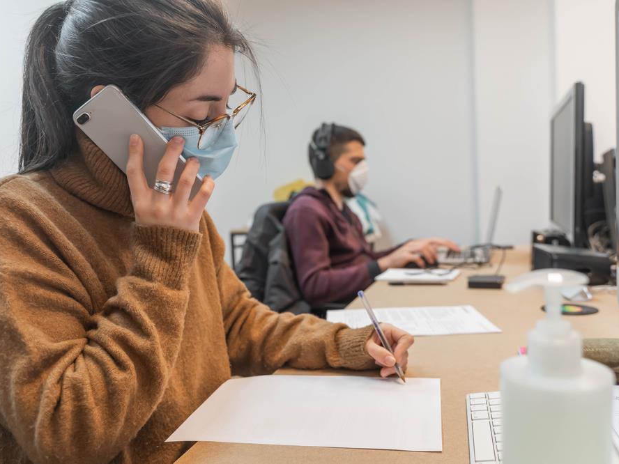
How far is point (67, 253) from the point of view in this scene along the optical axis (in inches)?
27.6

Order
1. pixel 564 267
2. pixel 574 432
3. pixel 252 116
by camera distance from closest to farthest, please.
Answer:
pixel 574 432, pixel 252 116, pixel 564 267

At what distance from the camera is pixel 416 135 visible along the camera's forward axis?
3664 millimetres

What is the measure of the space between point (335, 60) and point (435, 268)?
2.13m

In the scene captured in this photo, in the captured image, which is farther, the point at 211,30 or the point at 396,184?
the point at 396,184

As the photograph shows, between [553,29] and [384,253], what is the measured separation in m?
1.86

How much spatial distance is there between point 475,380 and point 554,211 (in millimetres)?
1753

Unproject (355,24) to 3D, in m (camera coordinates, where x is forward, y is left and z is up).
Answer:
(3.67, -0.31, 1.40)

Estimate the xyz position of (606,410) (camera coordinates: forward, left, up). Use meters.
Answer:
(0.31, -0.17, -0.10)

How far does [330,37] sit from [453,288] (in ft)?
8.42

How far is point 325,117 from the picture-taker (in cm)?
379

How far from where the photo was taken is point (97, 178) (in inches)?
31.1

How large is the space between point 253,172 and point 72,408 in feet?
11.0

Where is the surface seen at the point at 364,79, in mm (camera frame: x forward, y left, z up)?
(3700, -378, 1037)

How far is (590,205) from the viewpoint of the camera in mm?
1955

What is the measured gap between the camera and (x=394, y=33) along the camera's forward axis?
3.64 meters

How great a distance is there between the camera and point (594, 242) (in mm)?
1945

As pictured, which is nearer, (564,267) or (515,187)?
(564,267)

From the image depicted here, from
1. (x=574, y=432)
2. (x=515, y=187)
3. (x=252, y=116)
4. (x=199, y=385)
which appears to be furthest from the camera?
(x=515, y=187)

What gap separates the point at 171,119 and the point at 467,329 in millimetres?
696

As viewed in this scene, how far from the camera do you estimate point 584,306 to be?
1224 millimetres

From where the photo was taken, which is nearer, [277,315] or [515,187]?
[277,315]

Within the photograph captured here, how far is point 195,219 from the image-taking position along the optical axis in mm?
753
